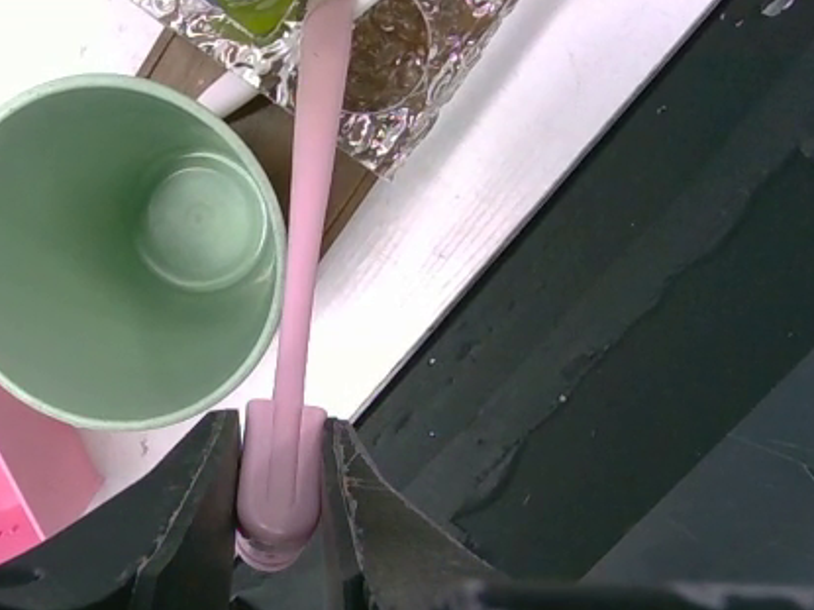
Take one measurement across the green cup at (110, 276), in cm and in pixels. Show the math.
Actual size ≈ 8.6 cm
Edge pixels: (110, 75), (110, 428)
Size in pixels = 428 - 75 = 353 px
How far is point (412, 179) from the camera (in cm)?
33.2
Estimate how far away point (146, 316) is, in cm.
27.7
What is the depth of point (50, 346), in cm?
22.0
